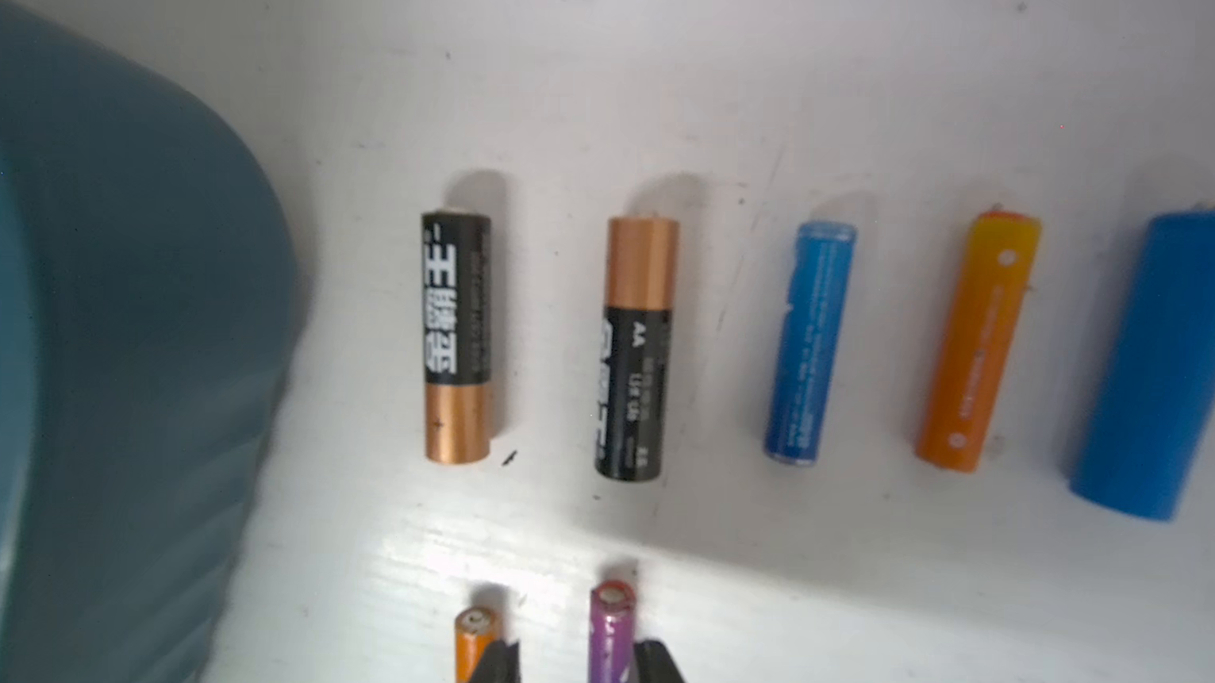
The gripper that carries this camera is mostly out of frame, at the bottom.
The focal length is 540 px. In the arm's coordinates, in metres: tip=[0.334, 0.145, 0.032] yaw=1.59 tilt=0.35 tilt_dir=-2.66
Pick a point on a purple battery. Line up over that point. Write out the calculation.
Purple battery: at (610, 658)
Where the gripper would land: (583, 585)
Error right in the picture ≈ 0.007 m
Error up in the picture ≈ -0.012 m
Picture right, in the arm's axes = (cos(yaw), sin(yaw)) = (cos(1.59), sin(1.59)) = (-0.019, 1.000)
Picture up, in the arm's axes = (-sin(yaw), cos(yaw)) = (-1.000, -0.019)
Move = error right × picture right + error up × picture up = 0.007 × (-0.019, 1.000) + (-0.012) × (-1.000, -0.019) = (0.012, 0.007) m
Goal = tip + move = (0.334, 0.145) + (0.012, 0.007) = (0.346, 0.152) m
Length of the move = √(0.012² + 0.007²) = 0.014 m
Lined up to begin with (within 0.02 m)? 0.014 < 0.02, so yes
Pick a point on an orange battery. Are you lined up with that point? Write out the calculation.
Orange battery: at (1001, 239)
Where the gripper would land: (583, 585)
Error right in the picture ≈ 0.072 m
Error up in the picture ≈ 0.071 m
Picture right, in the arm's axes = (cos(yaw), sin(yaw)) = (cos(1.59), sin(1.59)) = (-0.019, 1.000)
Picture up, in the arm's axes = (-sin(yaw), cos(yaw)) = (-1.000, -0.019)
Move = error right × picture right + error up × picture up = 0.072 × (-0.019, 1.000) + 0.071 × (-1.000, -0.019) = (-0.072, 0.071) m
Goal = tip + move = (0.334, 0.145) + (-0.072, 0.071) = (0.262, 0.216) m
Length of the move = √((-0.072)² + 0.071²) = 0.101 m
Lined up (within 0.02 m)? 0.101 ≥ 0.02, so no
